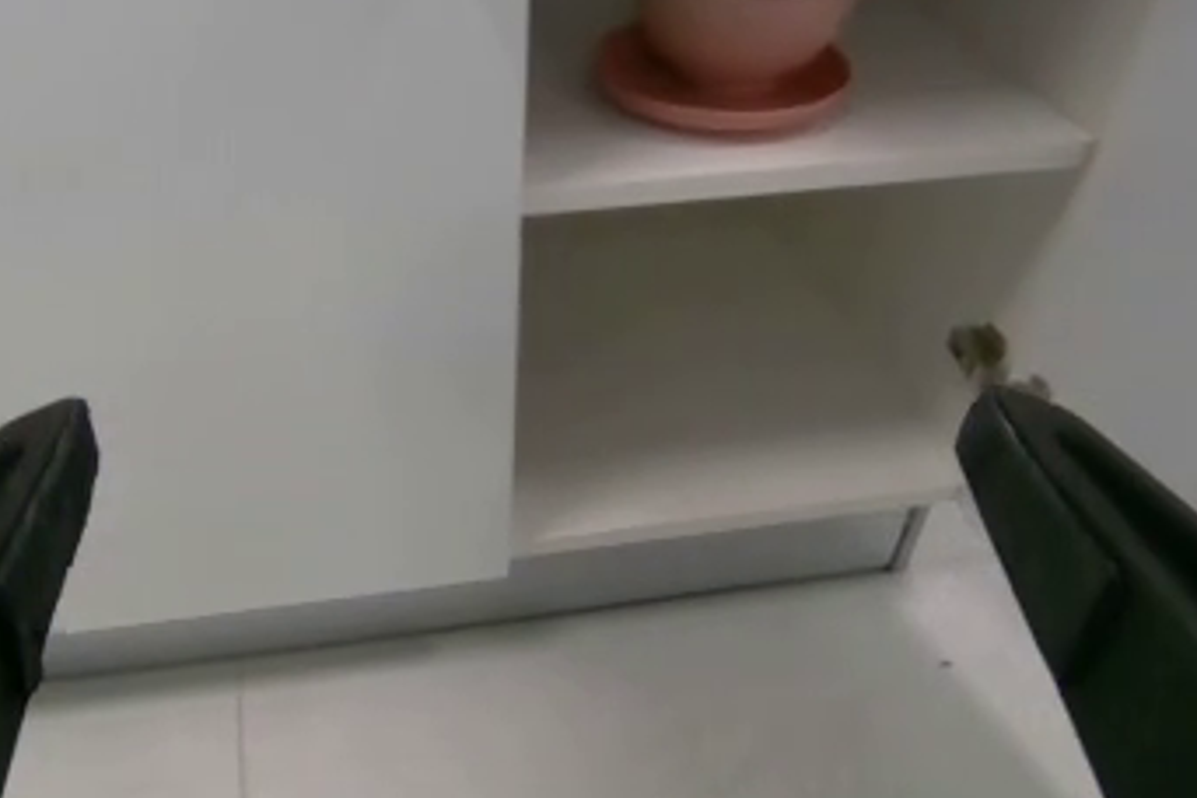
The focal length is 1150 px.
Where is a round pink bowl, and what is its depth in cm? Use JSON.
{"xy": [726, 33], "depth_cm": 71.6}
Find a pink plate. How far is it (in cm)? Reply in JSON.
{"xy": [649, 89], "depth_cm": 73.7}
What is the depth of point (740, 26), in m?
0.71
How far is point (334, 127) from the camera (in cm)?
61.2
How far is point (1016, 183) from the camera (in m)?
0.80
